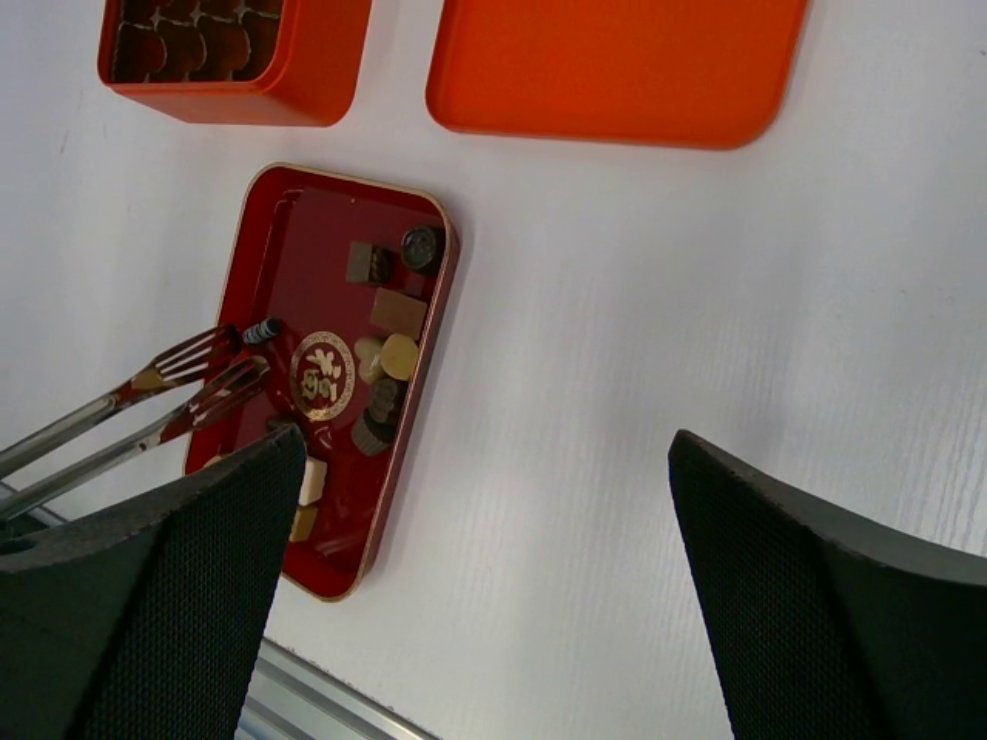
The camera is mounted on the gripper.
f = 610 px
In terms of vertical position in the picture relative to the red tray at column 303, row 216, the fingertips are further down.
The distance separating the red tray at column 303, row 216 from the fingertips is 29.3 centimetres.
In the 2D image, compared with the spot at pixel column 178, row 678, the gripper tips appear higher.
